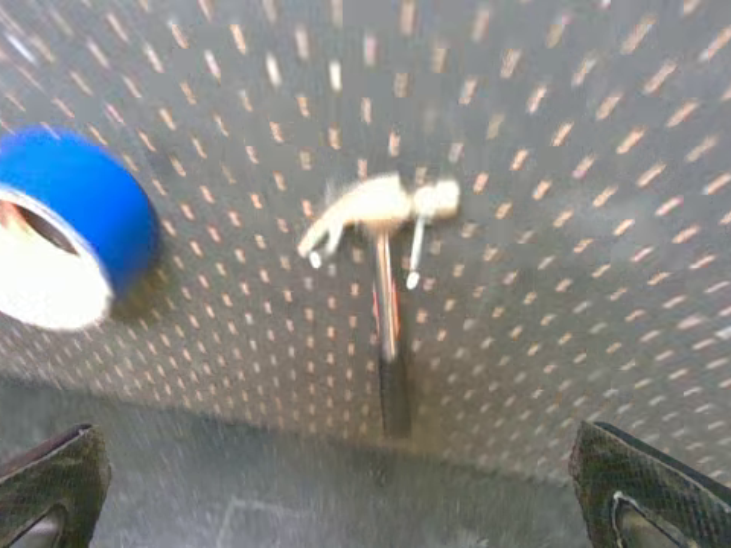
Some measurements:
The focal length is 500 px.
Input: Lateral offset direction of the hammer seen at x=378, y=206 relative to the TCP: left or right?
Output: Right for the hammer seen at x=378, y=206.
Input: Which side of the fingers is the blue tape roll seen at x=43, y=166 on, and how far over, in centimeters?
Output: It comes to 14.1 cm left.
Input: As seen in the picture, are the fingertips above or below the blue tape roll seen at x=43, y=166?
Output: In the picture, the fingertips are below the blue tape roll seen at x=43, y=166.
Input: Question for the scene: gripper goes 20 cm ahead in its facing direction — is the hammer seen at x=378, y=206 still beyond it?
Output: No
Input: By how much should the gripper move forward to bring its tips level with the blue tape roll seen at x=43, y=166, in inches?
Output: 6.0 in forward.
